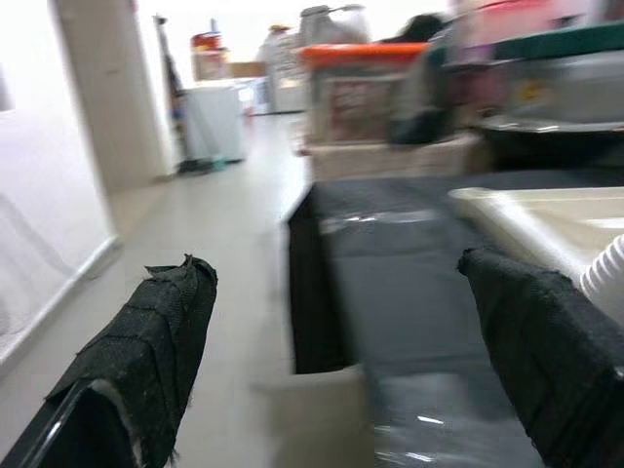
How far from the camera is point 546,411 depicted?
7.2 cm

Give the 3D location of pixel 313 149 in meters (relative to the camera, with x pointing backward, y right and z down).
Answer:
(-1.150, -0.016, -0.247)

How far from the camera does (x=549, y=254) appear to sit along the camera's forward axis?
434 millimetres

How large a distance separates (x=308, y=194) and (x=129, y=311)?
72.7 cm

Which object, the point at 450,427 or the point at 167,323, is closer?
the point at 167,323

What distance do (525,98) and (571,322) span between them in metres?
1.048

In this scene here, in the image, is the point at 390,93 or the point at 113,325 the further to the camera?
the point at 390,93

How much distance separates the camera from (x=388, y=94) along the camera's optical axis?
3.739 ft

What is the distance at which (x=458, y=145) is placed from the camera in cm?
118.6

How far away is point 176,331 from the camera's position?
0.077 meters

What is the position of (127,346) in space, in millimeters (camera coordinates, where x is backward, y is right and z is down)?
(-65, -32, 18)

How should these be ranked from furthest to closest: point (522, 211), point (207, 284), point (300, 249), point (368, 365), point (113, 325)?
point (300, 249), point (522, 211), point (368, 365), point (207, 284), point (113, 325)

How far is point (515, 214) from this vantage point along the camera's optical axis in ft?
1.770

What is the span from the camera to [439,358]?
0.340 m

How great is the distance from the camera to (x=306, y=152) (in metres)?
1.152

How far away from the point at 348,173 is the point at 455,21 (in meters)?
0.526

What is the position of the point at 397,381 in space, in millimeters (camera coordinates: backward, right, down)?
(-317, 63, 117)

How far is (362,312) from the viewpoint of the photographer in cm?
40.3

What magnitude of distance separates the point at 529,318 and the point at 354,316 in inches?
13.03

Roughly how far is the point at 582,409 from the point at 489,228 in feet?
1.772

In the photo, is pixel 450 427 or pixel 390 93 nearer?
pixel 450 427

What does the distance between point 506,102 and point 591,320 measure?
109.8 centimetres

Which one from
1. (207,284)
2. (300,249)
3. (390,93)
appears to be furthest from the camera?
(390,93)
